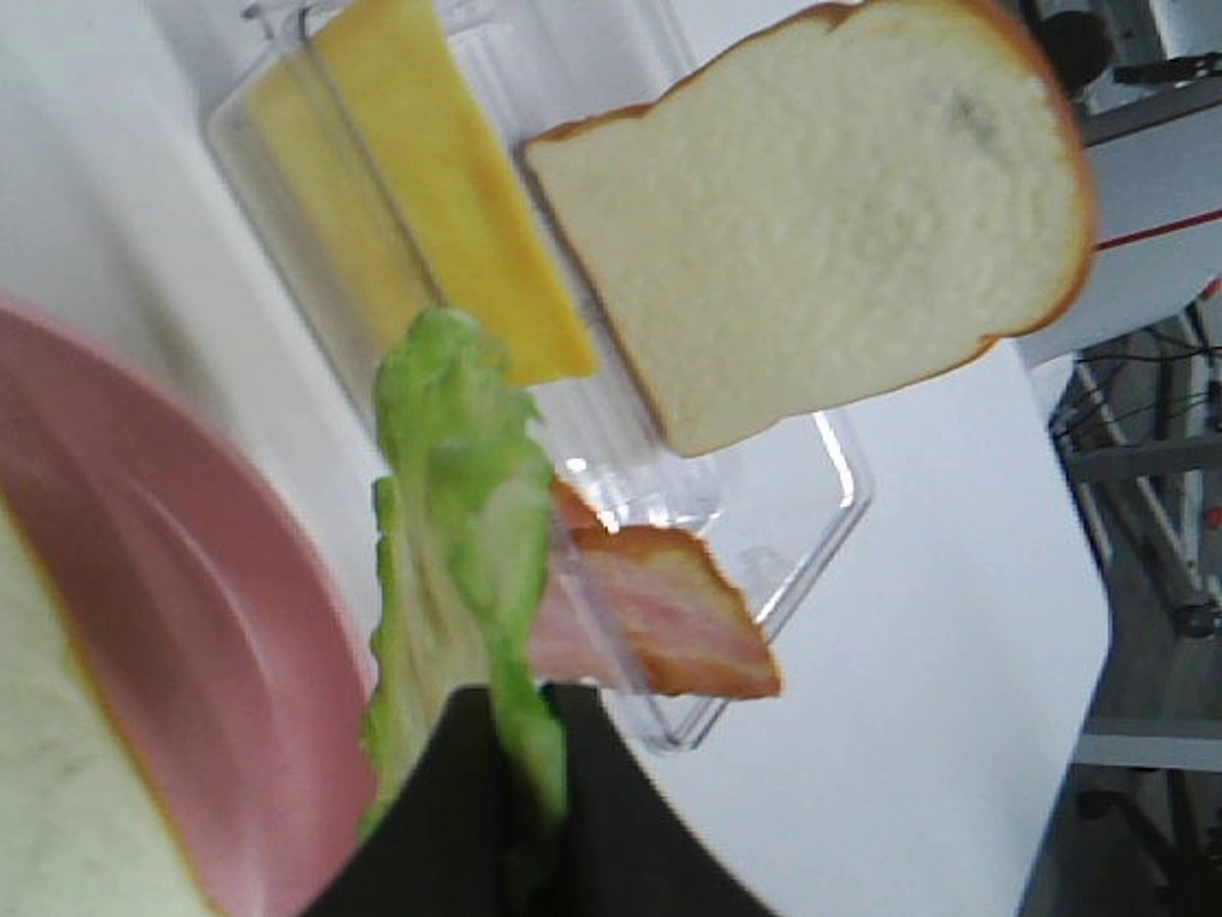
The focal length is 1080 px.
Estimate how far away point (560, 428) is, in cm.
31.8
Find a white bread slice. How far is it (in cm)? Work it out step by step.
Location: (854, 202)
Edges: (609, 317), (1063, 101)
Span in the image = sqrt((1063 - 609)^2 + (317 - 101)^2) = 503 px
Actual span ≈ 12.9 cm
Depth = focal length * actual span / span in the image = 1080 * 12.9 / 503 = 27.7 cm
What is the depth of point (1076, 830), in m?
2.323
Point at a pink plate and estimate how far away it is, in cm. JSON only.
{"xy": [196, 591], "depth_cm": 21.6}
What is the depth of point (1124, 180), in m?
1.511
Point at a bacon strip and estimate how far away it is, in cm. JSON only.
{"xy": [683, 619], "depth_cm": 22.9}
